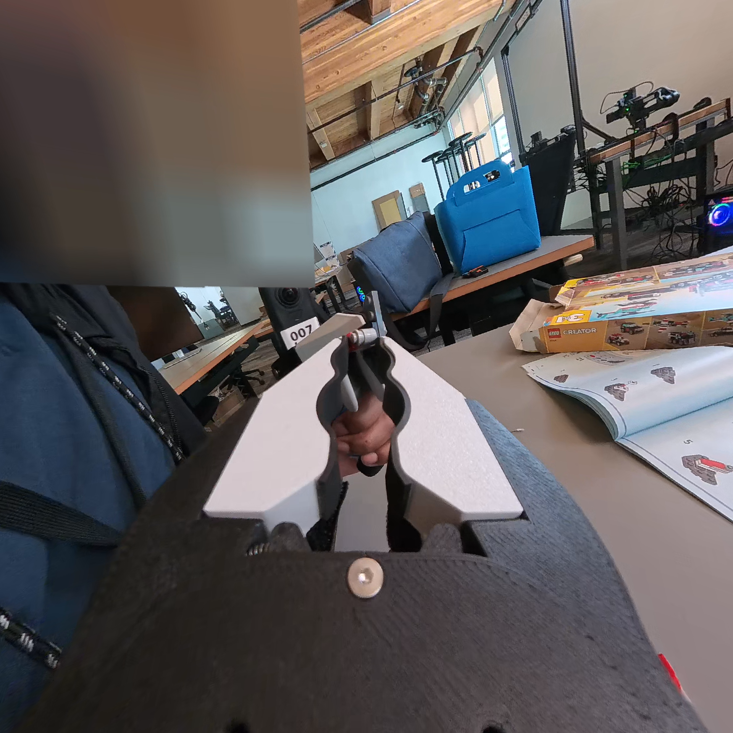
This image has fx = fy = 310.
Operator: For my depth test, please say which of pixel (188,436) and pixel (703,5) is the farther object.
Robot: pixel (703,5)
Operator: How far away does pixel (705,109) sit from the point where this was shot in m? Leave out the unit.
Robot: 1.916
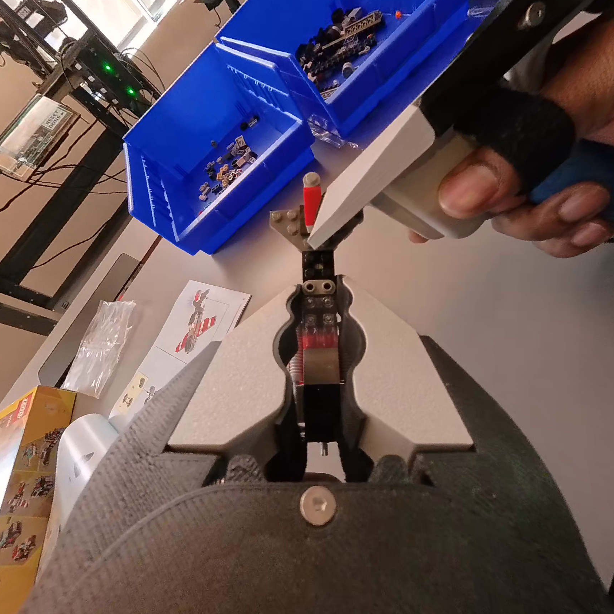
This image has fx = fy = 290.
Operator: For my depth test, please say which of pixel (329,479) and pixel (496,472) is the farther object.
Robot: pixel (329,479)
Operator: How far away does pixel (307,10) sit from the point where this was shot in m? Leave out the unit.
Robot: 0.466
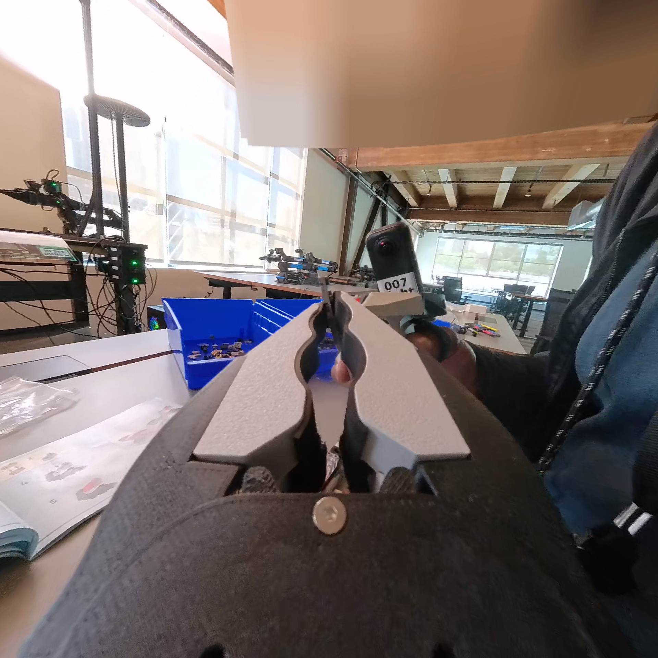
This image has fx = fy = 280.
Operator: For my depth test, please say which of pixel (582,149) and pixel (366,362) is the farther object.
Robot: pixel (582,149)
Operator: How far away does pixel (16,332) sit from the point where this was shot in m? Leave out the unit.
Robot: 1.615
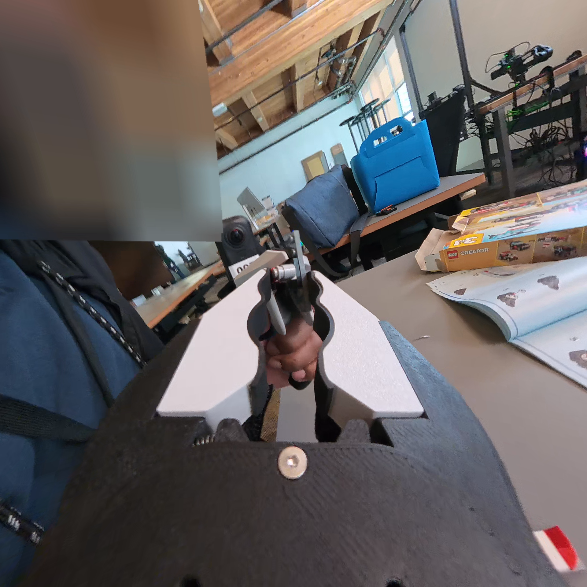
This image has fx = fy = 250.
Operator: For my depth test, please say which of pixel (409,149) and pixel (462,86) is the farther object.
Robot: pixel (462,86)
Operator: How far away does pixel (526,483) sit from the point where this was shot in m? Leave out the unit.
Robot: 0.169
